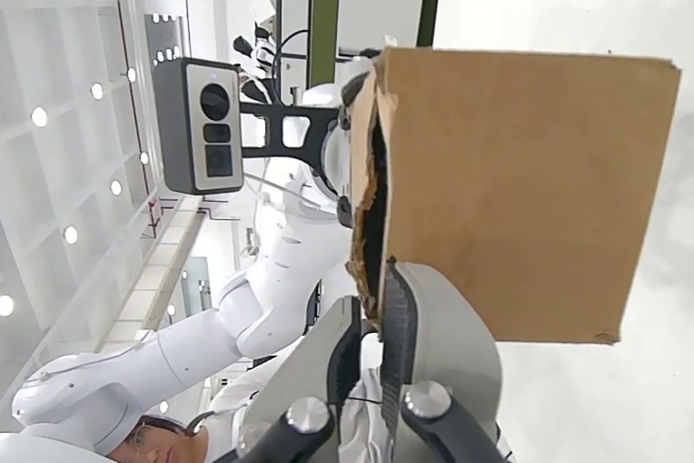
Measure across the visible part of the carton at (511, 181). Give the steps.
True size ~ 8.2 cm
Edge pixels: (503, 341), (519, 52)
Apparent size = sqrt((519 - 503)**2 + (341 - 52)**2) = 289 px
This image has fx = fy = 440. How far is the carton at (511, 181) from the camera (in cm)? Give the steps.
Depth = focal length * true size / apparent size = 440 * 8.2 / 289 = 12.5 cm
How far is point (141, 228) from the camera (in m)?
4.966
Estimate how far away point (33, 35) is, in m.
3.431
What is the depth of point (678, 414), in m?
0.250
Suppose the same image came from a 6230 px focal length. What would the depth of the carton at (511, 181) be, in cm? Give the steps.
Depth = focal length * true size / apparent size = 6230 * 8.2 / 289 = 176.8 cm
